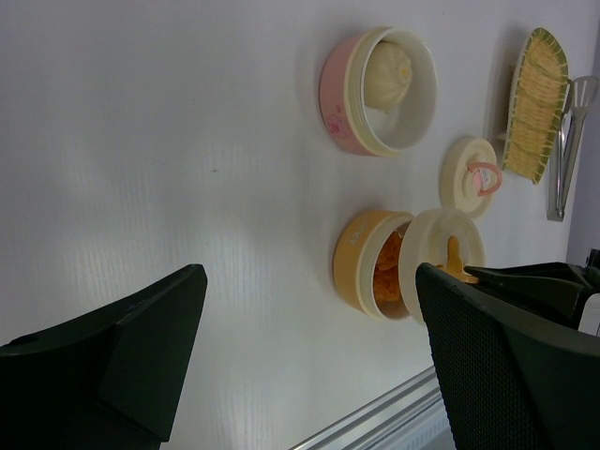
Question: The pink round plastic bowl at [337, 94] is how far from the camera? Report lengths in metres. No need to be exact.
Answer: 0.31

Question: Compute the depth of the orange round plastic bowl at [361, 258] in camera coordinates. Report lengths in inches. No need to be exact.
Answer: 14

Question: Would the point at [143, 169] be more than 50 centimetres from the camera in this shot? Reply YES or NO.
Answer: NO

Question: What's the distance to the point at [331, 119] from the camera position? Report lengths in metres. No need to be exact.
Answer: 0.33

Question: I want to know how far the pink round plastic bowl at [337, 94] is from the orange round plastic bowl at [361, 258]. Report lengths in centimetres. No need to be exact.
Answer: 15

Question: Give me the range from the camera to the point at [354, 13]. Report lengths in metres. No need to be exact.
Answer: 0.35

